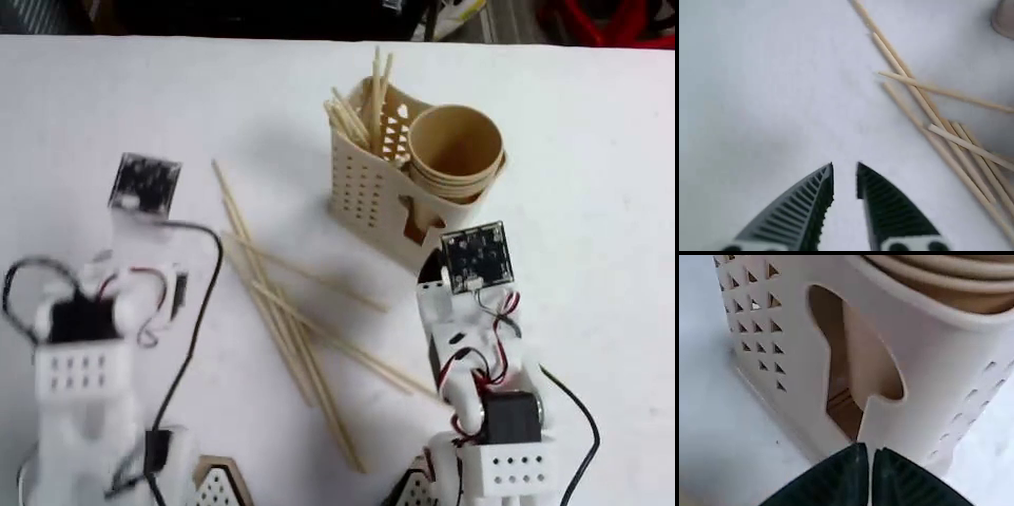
viewer distance to the basket at [775, 305] - 17.8 cm
viewer distance to the spot at [910, 401] - 13.5 cm
viewer distance to the spot at [793, 352] - 18.7 cm
viewer distance to the spot at [877, 342] - 13.6 cm
